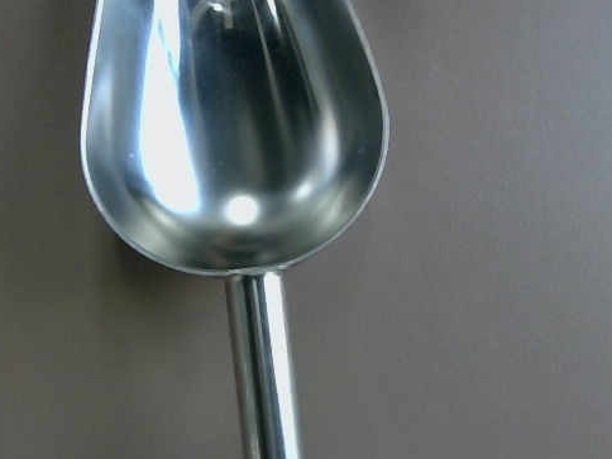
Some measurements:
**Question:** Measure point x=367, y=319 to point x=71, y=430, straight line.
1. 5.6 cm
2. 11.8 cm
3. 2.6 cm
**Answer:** 2

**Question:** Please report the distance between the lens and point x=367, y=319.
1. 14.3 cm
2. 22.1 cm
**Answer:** 2

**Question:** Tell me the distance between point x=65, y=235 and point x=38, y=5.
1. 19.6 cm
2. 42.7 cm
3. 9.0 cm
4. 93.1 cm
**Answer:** 3

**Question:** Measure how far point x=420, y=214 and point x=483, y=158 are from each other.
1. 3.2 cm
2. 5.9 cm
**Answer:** 1

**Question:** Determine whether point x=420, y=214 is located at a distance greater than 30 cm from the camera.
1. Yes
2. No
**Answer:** 2

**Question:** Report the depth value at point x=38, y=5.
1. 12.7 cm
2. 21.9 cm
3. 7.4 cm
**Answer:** 2

